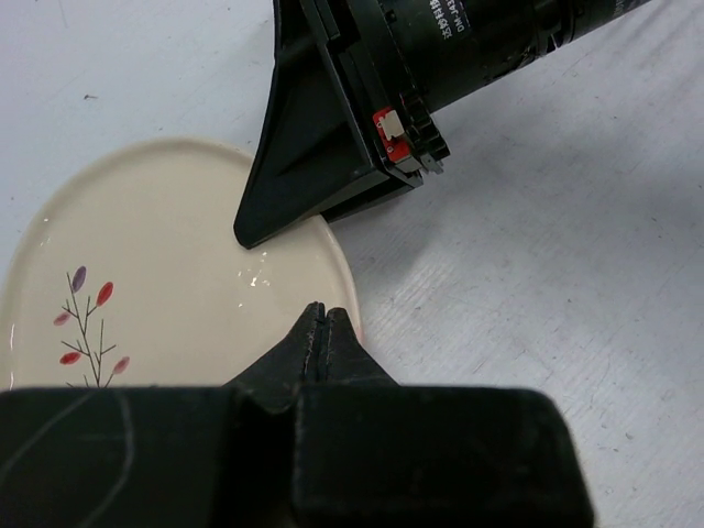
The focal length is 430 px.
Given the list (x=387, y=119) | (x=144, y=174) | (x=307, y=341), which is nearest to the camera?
(x=307, y=341)

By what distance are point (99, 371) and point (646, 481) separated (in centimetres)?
26.5

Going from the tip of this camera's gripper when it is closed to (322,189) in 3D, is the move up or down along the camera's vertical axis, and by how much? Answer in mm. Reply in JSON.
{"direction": "up", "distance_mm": 49}

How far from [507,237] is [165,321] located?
189 mm

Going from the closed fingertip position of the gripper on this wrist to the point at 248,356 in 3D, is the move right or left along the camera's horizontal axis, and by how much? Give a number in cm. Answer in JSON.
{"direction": "left", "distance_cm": 3.4}

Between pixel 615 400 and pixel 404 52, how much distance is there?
19.8cm

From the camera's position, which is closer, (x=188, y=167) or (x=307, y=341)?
(x=307, y=341)

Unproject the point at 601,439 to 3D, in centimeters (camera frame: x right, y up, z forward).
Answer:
(12.9, -8.6, 21.5)

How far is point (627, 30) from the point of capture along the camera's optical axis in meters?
0.283

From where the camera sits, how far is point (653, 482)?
207 millimetres

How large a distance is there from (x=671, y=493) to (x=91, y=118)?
1.352 ft

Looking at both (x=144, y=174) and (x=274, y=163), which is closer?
(x=274, y=163)

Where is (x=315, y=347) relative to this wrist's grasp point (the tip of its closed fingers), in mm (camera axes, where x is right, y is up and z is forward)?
(-1, -2, -46)

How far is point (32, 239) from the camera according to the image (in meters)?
0.220

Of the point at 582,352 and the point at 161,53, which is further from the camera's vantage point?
the point at 161,53

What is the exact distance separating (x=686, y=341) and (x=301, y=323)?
218 millimetres

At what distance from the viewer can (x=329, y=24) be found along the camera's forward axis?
0.162 m

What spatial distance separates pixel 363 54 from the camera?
0.520 ft

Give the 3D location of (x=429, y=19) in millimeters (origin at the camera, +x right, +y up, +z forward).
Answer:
(30, 88, 152)

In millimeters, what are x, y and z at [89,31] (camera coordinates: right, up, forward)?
(-197, 183, 330)

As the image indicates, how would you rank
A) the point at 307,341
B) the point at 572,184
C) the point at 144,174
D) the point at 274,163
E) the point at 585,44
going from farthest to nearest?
the point at 585,44 → the point at 572,184 → the point at 144,174 → the point at 274,163 → the point at 307,341

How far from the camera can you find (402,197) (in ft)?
0.866

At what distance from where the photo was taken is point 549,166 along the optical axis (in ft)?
0.855

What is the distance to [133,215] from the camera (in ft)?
0.700

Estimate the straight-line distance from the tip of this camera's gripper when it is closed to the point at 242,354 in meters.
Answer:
0.049

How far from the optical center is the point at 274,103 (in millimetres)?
182

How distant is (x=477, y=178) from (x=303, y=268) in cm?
14.3
